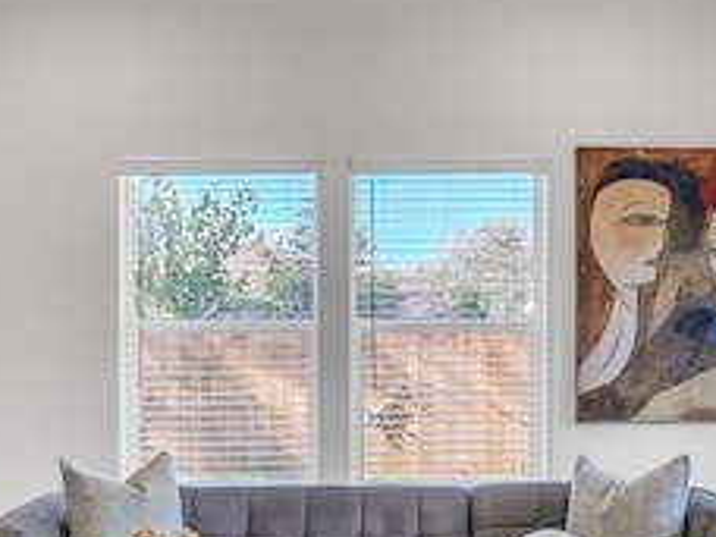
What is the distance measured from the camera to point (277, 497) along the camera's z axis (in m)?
4.00

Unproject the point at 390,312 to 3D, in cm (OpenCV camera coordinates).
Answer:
(14, 20, 472)

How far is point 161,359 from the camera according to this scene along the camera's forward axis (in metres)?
4.68

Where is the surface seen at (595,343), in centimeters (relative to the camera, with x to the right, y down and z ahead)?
(102, 33, 464)

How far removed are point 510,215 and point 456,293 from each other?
16.3 inches

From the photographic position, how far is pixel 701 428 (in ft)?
15.3

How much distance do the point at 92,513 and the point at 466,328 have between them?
1875 mm

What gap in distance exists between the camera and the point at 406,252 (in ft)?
15.5

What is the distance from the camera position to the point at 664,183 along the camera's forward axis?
4.68 m

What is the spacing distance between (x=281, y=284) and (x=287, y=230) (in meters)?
0.23

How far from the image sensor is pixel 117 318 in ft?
15.2

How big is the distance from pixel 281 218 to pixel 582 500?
1.78 metres

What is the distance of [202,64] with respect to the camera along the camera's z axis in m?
4.70

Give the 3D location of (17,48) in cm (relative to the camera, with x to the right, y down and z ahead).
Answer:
(-147, -94, 469)

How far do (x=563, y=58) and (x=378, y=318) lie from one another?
1.39m

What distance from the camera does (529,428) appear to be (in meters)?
4.71

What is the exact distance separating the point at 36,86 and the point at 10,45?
0.20 meters

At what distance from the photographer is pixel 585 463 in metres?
3.95
